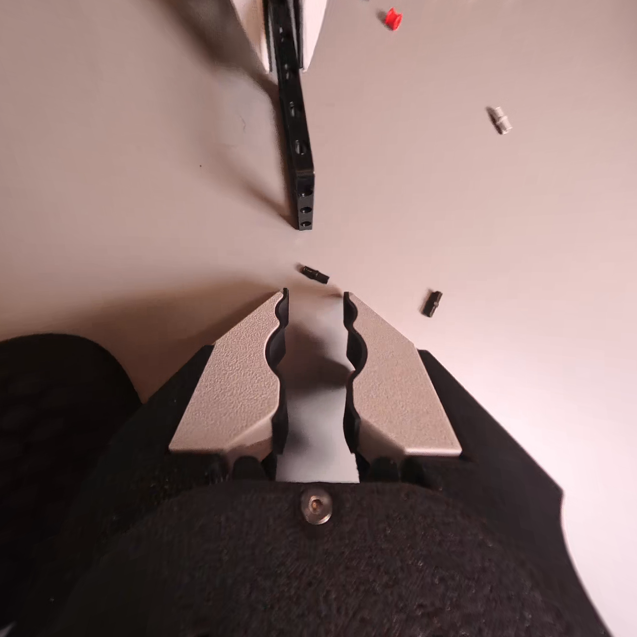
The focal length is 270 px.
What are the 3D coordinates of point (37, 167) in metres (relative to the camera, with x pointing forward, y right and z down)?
(0.153, -0.160, -0.086)

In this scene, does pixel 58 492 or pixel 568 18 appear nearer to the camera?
pixel 58 492

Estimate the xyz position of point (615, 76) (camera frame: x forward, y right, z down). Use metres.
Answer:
(0.181, 0.201, -0.163)

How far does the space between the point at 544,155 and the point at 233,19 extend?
0.22 meters

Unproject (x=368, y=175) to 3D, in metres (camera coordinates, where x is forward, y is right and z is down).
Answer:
(0.165, 0.031, -0.089)

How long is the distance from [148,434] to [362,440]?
0.06 m

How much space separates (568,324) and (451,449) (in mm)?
163

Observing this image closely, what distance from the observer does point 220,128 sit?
161 millimetres

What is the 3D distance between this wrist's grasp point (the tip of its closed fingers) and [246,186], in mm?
78

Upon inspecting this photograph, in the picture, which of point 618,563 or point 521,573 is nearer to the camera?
point 521,573

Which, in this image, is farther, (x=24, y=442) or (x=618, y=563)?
(x=618, y=563)

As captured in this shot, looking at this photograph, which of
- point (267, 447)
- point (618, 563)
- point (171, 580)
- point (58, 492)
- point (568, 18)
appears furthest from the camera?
point (568, 18)

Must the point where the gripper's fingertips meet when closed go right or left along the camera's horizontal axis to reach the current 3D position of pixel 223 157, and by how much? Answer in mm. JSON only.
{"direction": "left", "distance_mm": 57}

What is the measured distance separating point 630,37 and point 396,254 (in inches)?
9.00

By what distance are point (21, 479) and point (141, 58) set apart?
23.6 cm

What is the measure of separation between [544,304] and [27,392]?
284 mm

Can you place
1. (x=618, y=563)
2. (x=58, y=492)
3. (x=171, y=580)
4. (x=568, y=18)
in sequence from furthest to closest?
(x=568, y=18)
(x=618, y=563)
(x=58, y=492)
(x=171, y=580)

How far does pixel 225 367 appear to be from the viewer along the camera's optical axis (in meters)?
0.09

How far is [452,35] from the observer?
0.576 ft

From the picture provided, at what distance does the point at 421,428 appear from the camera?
0.07m

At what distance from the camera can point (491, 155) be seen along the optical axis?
0.561ft

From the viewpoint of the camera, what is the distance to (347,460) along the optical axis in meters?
0.15

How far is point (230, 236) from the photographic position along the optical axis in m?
0.16

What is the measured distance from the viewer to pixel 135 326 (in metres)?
0.15

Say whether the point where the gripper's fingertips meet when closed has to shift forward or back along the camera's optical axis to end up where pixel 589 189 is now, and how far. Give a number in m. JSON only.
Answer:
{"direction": "forward", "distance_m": 0.021}

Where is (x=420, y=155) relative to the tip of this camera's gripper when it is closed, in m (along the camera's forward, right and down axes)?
(0.015, 0.064, -0.088)

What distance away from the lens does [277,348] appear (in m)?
0.10
